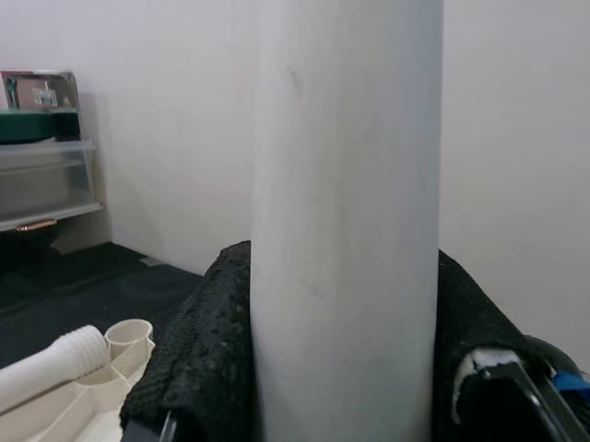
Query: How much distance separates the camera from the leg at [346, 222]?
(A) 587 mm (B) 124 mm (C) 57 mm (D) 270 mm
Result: (C) 57 mm
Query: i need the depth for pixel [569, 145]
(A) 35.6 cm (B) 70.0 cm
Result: (A) 35.6 cm
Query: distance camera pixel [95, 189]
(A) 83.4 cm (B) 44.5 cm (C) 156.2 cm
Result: (A) 83.4 cm
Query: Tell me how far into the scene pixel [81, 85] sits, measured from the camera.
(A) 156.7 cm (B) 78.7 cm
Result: (B) 78.7 cm
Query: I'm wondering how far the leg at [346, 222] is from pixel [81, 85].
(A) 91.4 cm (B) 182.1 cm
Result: (A) 91.4 cm
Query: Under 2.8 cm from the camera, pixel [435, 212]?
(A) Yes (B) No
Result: (B) No
